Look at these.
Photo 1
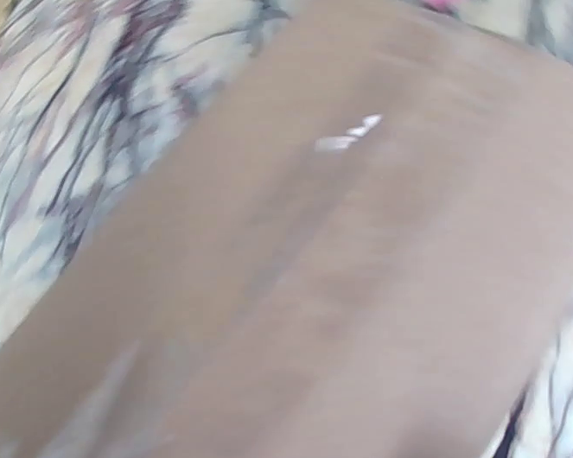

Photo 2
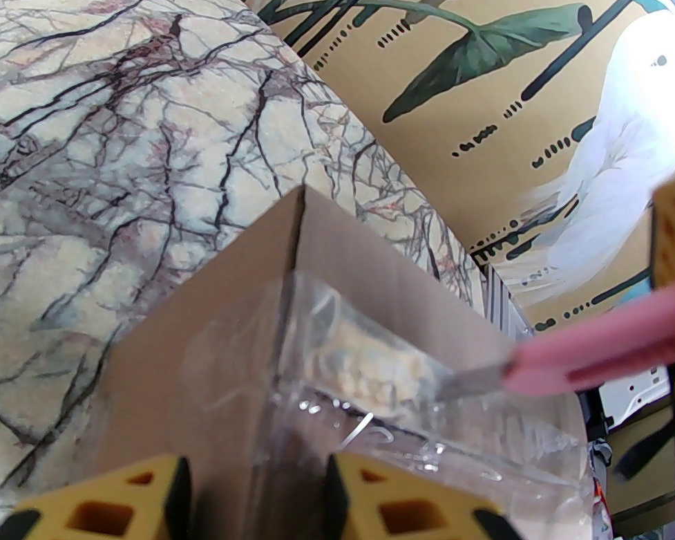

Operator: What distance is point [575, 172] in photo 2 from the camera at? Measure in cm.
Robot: 61.2
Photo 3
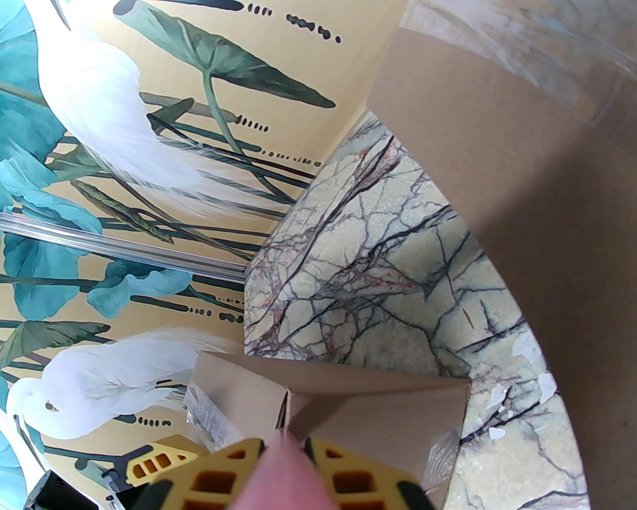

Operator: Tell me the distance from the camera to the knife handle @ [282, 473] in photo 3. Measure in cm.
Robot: 6.5
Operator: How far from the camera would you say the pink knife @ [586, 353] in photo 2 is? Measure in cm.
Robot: 8.9
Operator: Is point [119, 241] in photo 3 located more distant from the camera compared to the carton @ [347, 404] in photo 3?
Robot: yep
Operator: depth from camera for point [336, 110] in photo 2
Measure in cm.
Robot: 56.7
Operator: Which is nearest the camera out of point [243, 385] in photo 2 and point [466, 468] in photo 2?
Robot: point [243, 385] in photo 2
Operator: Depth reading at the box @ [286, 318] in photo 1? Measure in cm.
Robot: 14.4
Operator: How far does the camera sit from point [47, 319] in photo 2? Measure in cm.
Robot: 20.7
